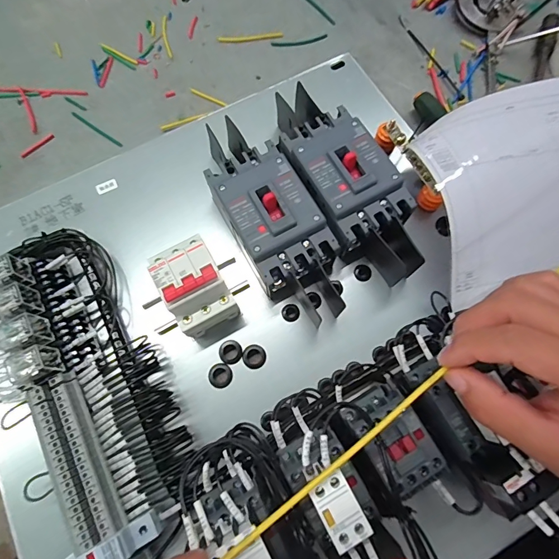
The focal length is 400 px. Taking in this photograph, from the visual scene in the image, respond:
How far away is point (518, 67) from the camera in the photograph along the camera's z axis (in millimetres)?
505

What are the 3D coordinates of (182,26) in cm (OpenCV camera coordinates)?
(-13.4, -34.9, 52.6)

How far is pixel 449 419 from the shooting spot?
11.64 inches

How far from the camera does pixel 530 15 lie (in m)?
0.52

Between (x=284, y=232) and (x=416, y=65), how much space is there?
0.33 m

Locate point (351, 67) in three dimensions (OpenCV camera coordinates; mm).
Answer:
(90, -265, 482)

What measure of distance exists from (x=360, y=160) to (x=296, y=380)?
0.708 ft

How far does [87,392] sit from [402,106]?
0.46 metres

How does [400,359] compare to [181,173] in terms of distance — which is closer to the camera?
[400,359]

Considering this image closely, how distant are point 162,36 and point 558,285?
54.6cm

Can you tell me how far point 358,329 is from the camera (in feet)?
1.30

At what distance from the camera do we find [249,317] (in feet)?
1.30

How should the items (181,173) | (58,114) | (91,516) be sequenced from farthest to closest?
1. (58,114)
2. (181,173)
3. (91,516)

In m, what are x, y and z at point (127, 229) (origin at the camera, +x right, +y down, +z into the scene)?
(-0.164, -0.054, 0.424)

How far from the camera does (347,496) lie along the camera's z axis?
9.79 inches

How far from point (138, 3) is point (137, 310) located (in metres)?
0.45

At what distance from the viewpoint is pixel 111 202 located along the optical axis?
17.06 inches

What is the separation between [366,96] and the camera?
480mm

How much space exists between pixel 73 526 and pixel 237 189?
296mm

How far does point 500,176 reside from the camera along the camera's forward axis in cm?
36.2

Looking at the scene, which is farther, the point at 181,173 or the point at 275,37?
the point at 275,37

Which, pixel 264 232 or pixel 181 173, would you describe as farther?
pixel 181 173

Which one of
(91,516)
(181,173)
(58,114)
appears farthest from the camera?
(58,114)
